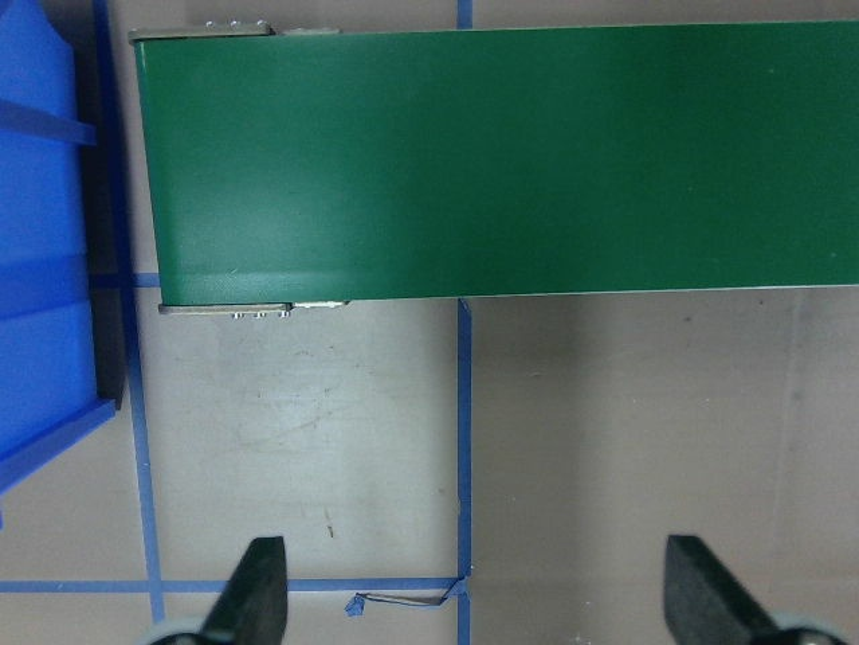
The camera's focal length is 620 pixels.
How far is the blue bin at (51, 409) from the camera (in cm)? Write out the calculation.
Actual size ≈ 26.0 cm
Edge pixels: (57, 34), (57, 454)
Size in the image = 454 − 34 = 420 px
Depth = focal length × actual size / size in the image = 620 × 26.0 / 420 = 38.4 cm
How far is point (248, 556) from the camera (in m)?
0.133
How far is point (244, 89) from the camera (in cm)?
35.2
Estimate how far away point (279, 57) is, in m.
0.349
